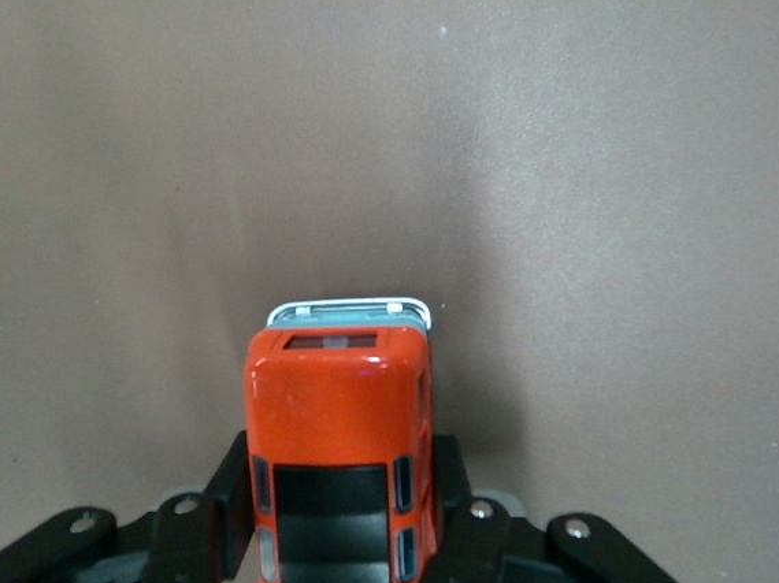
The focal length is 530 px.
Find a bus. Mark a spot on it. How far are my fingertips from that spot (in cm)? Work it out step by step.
Where the fingertips would meet: pixel (351, 464), depth ≈ 16.4 cm
Bus: pixel (336, 378), depth ≈ 12.4 cm
Ahead = object depth - fingertip depth = 12.4 - 16.4 = -4.0 cm
Right of the fingertips ≈ -0.1 cm
Down from the fingertips ≈ -3.5 cm
Total distance = √(ahead² + right² + down²) = √((-4.0)² + (-0.1)² + (-3.5)²) = 5.3 cm
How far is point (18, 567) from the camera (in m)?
0.097
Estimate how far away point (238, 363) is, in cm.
18.2
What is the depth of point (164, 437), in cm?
18.8
